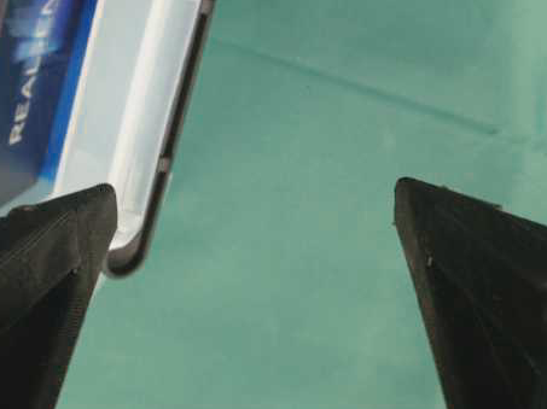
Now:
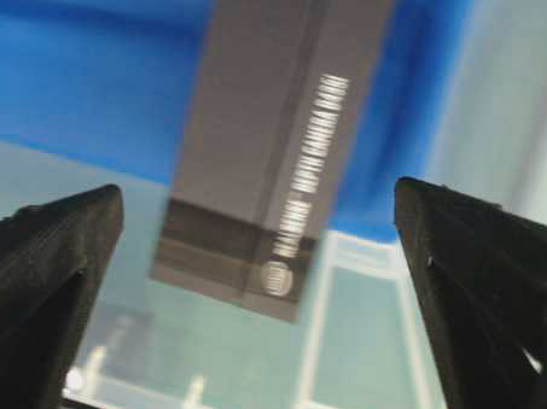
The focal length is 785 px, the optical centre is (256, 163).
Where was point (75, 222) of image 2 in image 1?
on the gripper
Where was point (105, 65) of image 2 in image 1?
out of view
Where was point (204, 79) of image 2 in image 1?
out of view
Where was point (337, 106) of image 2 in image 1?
out of view
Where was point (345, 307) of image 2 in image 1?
hidden
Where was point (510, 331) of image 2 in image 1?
on the gripper
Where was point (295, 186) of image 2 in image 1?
out of view
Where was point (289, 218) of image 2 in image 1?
out of view
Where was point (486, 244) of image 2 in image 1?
on the gripper
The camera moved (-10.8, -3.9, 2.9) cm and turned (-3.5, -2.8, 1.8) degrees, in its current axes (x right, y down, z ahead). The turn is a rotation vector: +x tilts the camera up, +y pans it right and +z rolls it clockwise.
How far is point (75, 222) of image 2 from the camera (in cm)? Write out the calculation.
In image 1: it moves with the camera, so can't triangulate
Depth by eye ≈ 13.5 cm
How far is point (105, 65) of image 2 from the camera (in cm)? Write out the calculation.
In image 1: out of view, so can't triangulate
Depth by eye ≈ 34.2 cm
